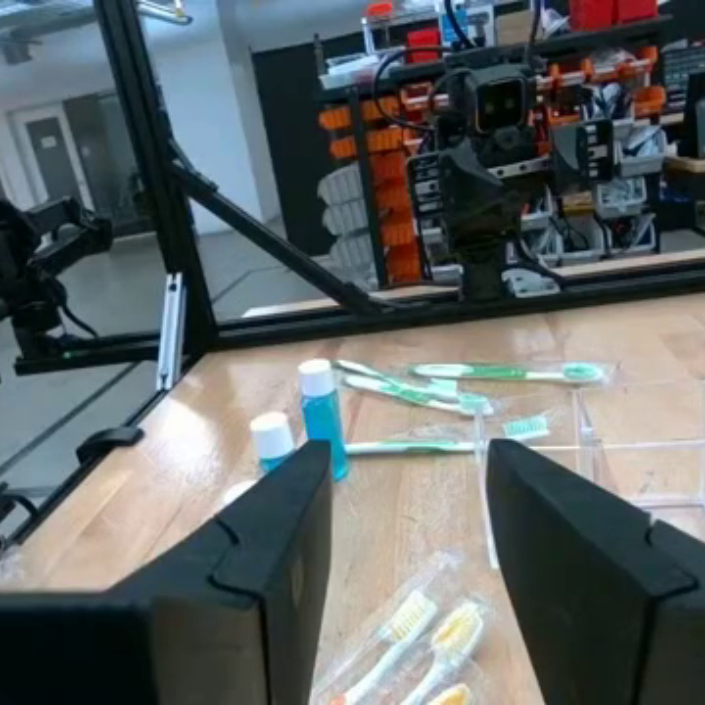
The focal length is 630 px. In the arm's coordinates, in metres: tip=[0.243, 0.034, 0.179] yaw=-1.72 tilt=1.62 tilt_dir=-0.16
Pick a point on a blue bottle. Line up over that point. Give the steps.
Blue bottle: at (320, 400)
Spot straight below the gripper: below the image
Offset right in the image: about -0.052 m
Offset up in the image: about 0.312 m
Image right, in the arm's axes = (cos(yaw), sin(yaw)) = (cos(-1.72), sin(-1.72)) = (-0.149, -0.989)
Image up, in the arm's axes = (-sin(yaw), cos(yaw)) = (0.989, -0.149)
Move = offset right * image right + offset up * image up = -0.052 * (-0.149, -0.989) + 0.312 * (0.989, -0.149) = (0.316, 0.005) m
New position = tip + move = (0.243, 0.034) + (0.316, 0.005) = (0.559, 0.039) m
Distance to move = sqrt(0.316^2 + 0.005^2) = 0.316 m
Lined up already (within 0.02 m)? 0.316 >= 0.02, so no
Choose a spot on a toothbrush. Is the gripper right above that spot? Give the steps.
Toothbrush: at (408, 625)
Spot straight below the gripper: below the image
Offset right in the image: about -0.014 m
Offset up in the image: about 0.160 m
Image right, in the arm's axes = (cos(yaw), sin(yaw)) = (cos(-1.72), sin(-1.72)) = (-0.149, -0.989)
Image up, in the arm's axes = (-sin(yaw), cos(yaw)) = (0.989, -0.149)
Move = offset right * image right + offset up * image up = -0.014 * (-0.149, -0.989) + 0.160 * (0.989, -0.149) = (0.160, -0.010) m
New position = tip + move = (0.243, 0.034) + (0.160, -0.010) = (0.403, 0.024) m
Distance to move = sqrt(0.160^2 + (-0.010)^2) = 0.160 m
Lined up (within 0.02 m)? 0.160 >= 0.02, so no
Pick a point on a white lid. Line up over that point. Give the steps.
White lid: at (269, 427)
Spot straight below the gripper: below the image
Offset right in the image: about -0.075 m
Offset up in the image: about 0.235 m
Image right, in the arm's axes = (cos(yaw), sin(yaw)) = (cos(-1.72), sin(-1.72)) = (-0.149, -0.989)
Image up, in the arm's axes = (-sin(yaw), cos(yaw)) = (0.989, -0.149)
Move = offset right * image right + offset up * image up = -0.075 * (-0.149, -0.989) + 0.235 * (0.989, -0.149) = (0.244, 0.039) m
New position = tip + move = (0.243, 0.034) + (0.244, 0.039) = (0.487, 0.073) m
Distance to move = sqrt(0.244^2 + 0.039^2) = 0.247 m
Lined up already (within 0.02 m)? 0.247 >= 0.02, so no
